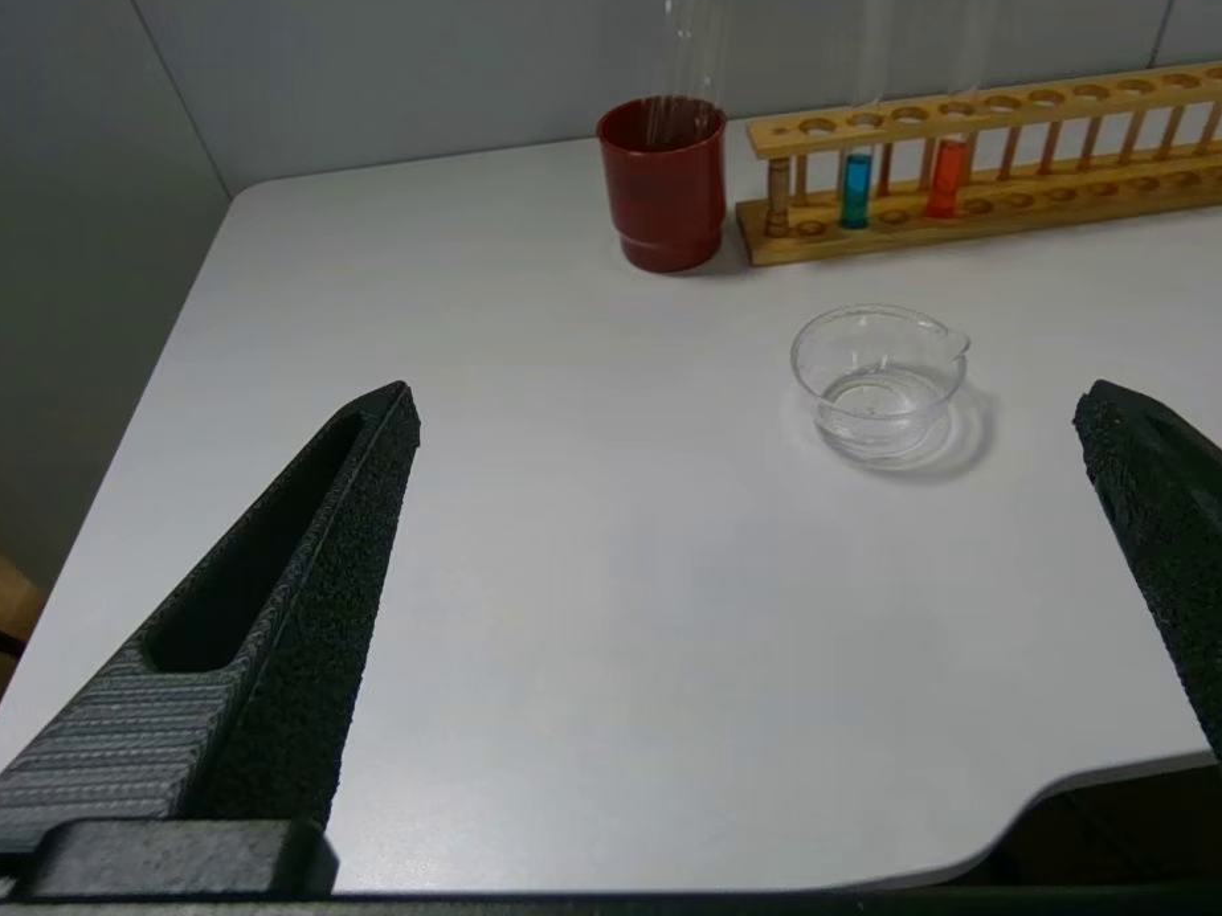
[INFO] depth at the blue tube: 55cm
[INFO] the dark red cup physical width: 7cm
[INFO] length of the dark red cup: 11cm
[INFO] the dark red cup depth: 51cm
